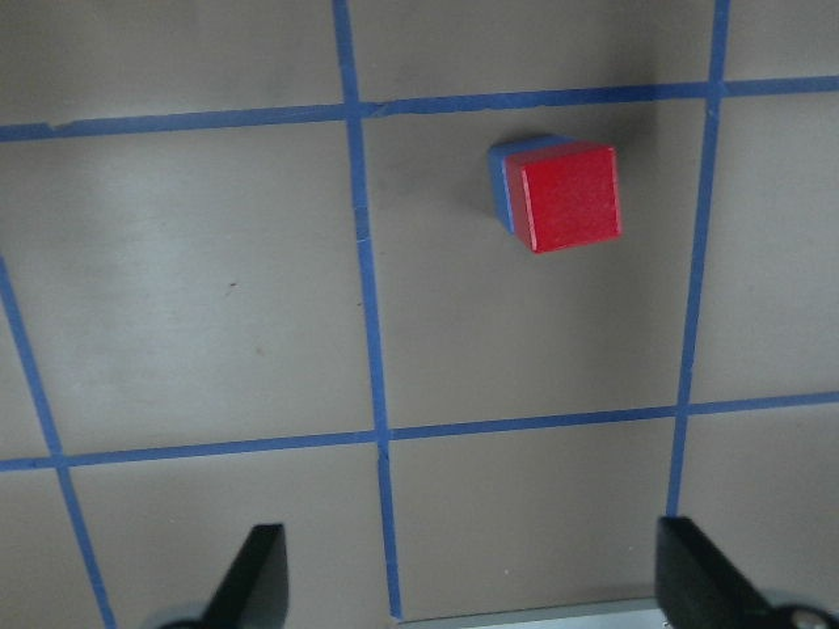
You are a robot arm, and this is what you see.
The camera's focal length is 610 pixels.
Relative to the jaws, the side-to-side position of the red block at [564, 184] is 6.3 cm to the right.
For the fingertips to be even with the red block at [564, 184], the arm must advance 17.5 cm.
Aligning the claw with the blue block at [500, 151] in the end effector's frame takes 3.6 cm to the right and 13.4 cm up.
Viewed through the wrist-mounted camera, the red block at [564, 184] is displaced vertically from the gripper's boresight by 10.8 cm up.
Depth-wise, along the approach, the blue block at [500, 151] lies in front of the fingers by 23.6 cm.
